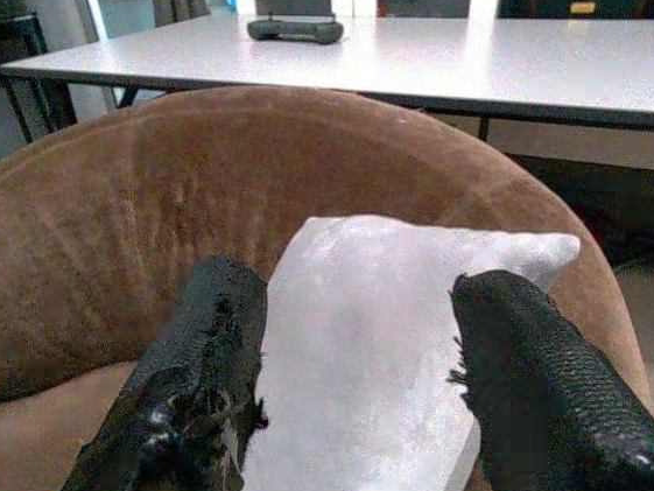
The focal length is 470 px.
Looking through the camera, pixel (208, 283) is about 8 centimetres away.
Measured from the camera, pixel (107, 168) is 63 centimetres away.
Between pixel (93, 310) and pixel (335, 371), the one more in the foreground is pixel (335, 371).
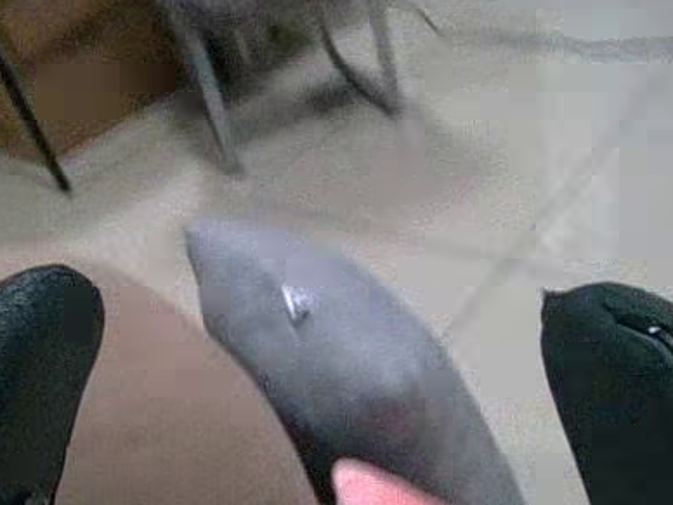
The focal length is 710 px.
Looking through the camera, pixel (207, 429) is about 39 centimetres away.
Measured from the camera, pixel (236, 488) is 36 centimetres away.
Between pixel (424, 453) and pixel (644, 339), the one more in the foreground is pixel (644, 339).
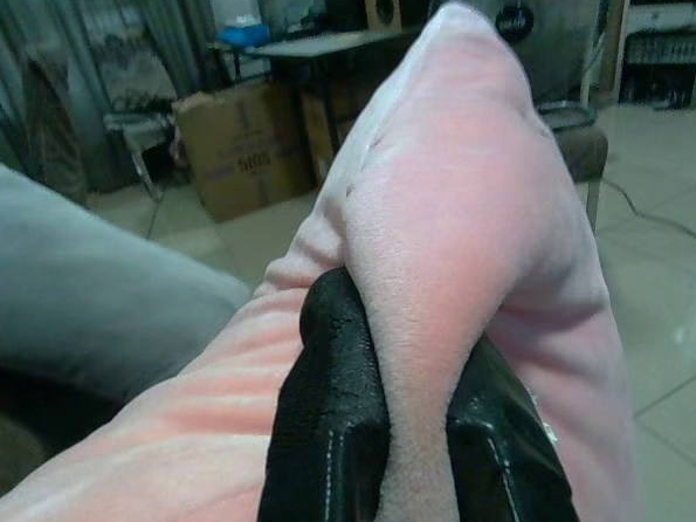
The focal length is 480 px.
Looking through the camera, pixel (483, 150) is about 9 centimetres away.
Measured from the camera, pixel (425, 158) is 9 centimetres away.
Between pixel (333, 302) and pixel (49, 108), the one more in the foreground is pixel (333, 302).
